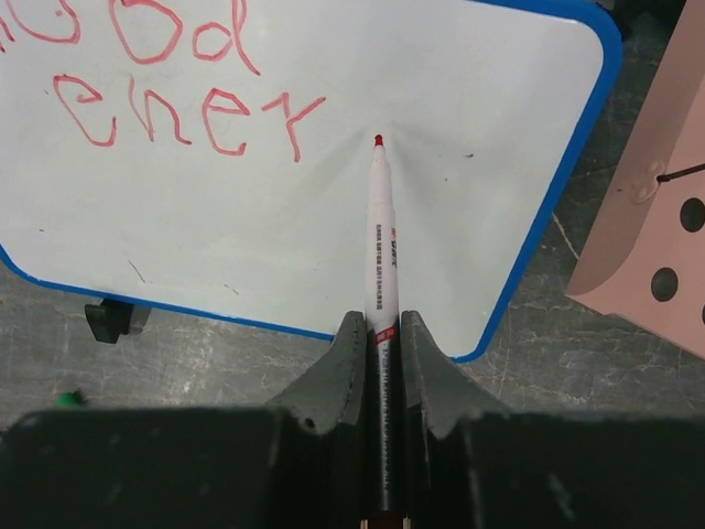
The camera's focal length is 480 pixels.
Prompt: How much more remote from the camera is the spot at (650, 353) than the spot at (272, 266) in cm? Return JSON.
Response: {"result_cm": 5}

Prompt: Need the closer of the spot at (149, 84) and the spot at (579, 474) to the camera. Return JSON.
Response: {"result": "spot at (579, 474)"}

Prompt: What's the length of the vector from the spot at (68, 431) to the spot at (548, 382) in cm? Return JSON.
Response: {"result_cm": 33}

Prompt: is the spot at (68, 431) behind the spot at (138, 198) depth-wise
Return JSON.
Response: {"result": false}

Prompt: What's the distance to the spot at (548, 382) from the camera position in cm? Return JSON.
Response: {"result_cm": 32}

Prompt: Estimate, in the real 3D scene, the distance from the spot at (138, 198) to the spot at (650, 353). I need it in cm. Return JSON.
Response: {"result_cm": 33}

